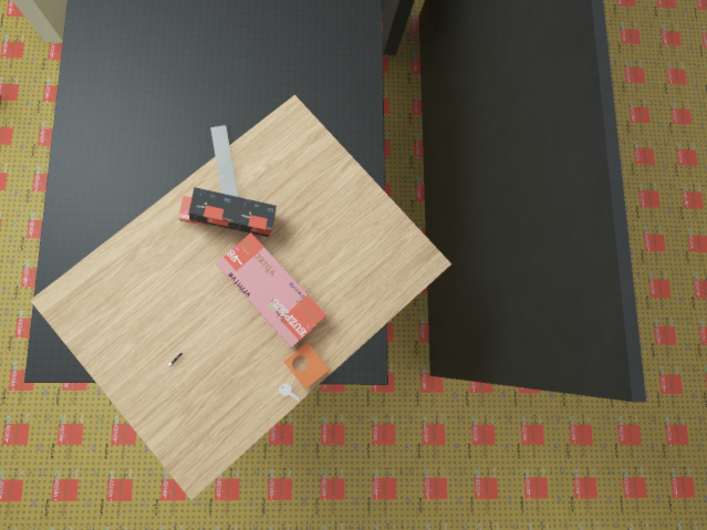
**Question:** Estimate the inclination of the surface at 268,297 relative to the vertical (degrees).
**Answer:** ~90°

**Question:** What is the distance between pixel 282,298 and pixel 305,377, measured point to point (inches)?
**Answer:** ~5.7 inches

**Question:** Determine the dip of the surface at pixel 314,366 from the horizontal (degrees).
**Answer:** ~0°

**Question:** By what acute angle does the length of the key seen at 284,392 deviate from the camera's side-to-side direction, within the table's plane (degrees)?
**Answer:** ~38°

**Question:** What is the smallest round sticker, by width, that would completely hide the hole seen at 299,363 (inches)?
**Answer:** ~1.1 inches

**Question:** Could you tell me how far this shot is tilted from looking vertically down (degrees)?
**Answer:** ~13°

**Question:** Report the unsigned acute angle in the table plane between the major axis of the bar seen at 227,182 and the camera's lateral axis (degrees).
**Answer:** ~78°

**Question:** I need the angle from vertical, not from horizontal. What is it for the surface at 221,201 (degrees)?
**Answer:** ~80°

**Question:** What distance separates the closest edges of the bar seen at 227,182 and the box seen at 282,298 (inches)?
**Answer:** ~3.2 inches

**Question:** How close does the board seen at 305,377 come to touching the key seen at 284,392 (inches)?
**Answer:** ~0.6 inches

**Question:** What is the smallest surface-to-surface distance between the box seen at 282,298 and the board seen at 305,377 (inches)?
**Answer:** ~0.4 inches

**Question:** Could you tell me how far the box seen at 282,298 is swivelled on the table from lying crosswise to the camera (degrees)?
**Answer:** ~47°

